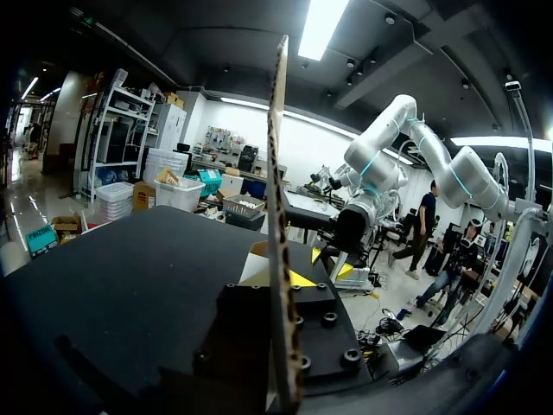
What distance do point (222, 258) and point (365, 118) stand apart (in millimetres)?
5270

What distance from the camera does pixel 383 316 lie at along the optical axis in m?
1.31

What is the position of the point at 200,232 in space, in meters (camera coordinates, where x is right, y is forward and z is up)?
(-0.250, 0.552, -0.095)

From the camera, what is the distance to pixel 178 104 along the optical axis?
3.48 m

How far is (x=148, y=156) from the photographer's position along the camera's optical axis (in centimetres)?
153.3

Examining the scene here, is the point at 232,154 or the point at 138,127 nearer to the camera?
the point at 138,127

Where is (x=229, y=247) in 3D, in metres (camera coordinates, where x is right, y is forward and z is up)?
(-0.142, 0.511, -0.131)

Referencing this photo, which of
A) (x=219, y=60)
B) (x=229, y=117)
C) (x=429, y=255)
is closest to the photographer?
(x=429, y=255)

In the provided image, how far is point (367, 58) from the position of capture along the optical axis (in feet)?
6.72

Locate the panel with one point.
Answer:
(277, 173)

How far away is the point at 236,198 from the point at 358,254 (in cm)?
112.9

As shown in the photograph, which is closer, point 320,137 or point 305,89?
point 305,89

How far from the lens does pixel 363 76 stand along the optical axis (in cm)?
237.0

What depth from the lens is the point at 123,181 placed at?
7.705 feet

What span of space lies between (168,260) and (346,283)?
1.74 metres

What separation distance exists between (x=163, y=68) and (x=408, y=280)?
6.63 m

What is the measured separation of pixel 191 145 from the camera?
14.915 ft

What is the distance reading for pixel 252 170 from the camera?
15.245ft
